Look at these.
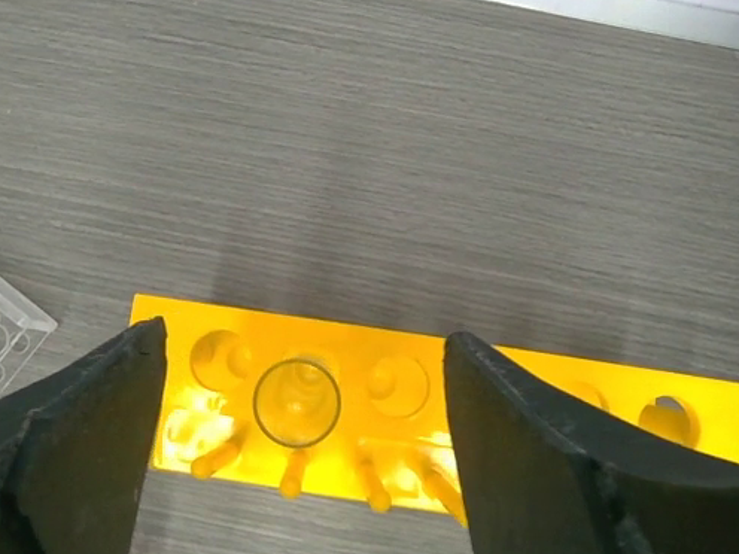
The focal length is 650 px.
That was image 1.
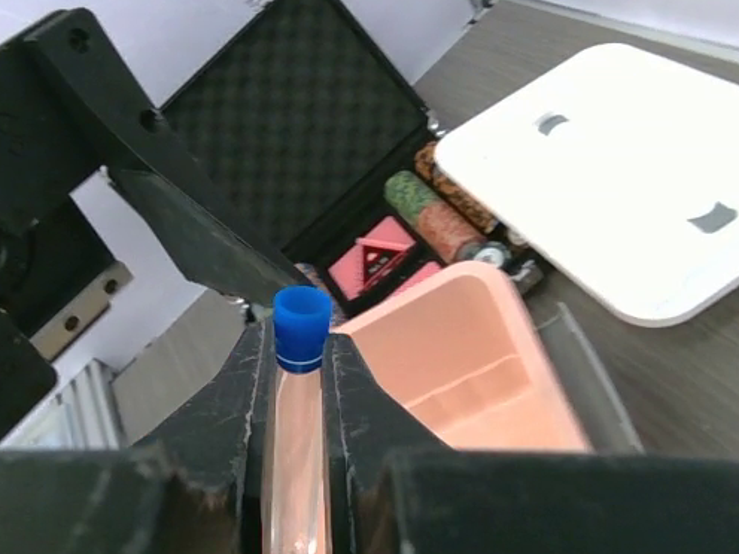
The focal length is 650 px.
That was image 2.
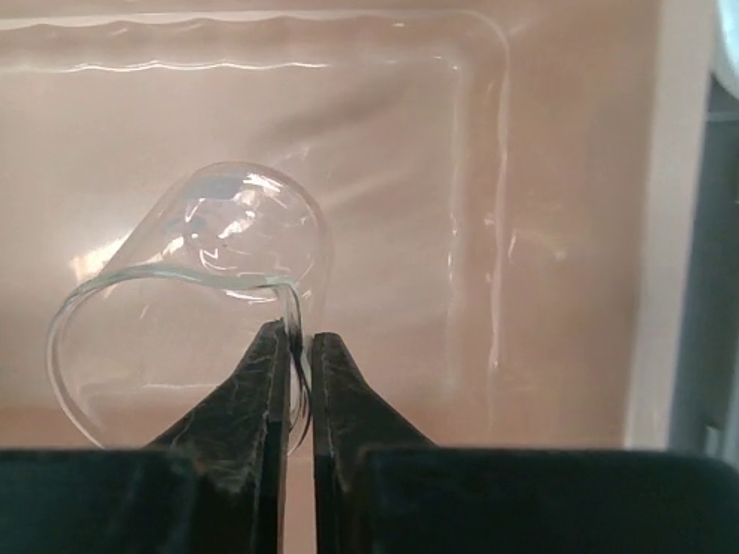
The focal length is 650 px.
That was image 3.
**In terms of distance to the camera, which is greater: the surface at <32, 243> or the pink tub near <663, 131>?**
The surface at <32, 243> is further away.

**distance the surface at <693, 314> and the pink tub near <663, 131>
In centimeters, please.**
~5.2 cm

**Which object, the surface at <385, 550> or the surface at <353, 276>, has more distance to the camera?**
The surface at <353, 276>, by depth.

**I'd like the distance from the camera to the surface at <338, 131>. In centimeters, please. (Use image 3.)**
Looks like 28.0 cm.

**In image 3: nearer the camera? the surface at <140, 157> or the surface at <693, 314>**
the surface at <693, 314>

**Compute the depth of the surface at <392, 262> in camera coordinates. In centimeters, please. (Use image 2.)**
I'd say 64.7 cm.

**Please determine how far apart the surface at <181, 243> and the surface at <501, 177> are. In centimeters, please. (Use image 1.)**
Approximately 16.8 cm.

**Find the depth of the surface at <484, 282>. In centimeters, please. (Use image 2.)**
Approximately 41.2 cm.

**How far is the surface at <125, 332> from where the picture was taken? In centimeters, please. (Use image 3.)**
Around 29.7 cm.

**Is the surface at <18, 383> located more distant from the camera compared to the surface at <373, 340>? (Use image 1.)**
yep

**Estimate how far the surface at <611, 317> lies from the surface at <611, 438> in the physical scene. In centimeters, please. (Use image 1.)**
Somewhere around 26.1 cm.

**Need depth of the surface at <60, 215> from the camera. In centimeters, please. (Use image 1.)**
The camera is 31.7 cm from the surface at <60, 215>.

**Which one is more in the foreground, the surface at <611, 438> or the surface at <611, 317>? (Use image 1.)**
It's the surface at <611, 438>.

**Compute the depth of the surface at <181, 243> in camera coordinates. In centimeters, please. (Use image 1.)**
That's 32.0 cm.

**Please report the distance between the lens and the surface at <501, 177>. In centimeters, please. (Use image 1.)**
33.9 cm, roughly.

